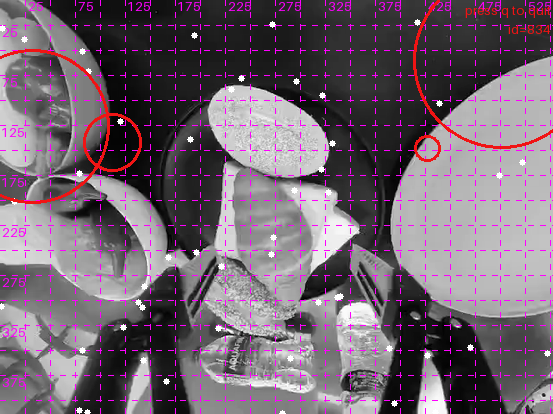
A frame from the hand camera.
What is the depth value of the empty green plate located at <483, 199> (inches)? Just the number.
7.7
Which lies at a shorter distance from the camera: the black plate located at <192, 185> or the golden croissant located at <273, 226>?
golden croissant
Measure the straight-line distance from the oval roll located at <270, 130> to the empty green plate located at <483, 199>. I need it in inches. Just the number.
8.3
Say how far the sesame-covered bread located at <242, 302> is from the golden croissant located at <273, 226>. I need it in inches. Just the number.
4.3
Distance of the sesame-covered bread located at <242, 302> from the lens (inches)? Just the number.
8.8
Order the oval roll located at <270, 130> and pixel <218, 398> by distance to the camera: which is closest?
oval roll located at <270, 130>
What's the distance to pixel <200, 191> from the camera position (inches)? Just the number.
9.7
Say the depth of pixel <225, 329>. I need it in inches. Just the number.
13.7
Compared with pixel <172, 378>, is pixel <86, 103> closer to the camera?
no
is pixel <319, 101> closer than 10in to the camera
yes
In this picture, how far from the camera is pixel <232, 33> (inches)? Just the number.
7.3
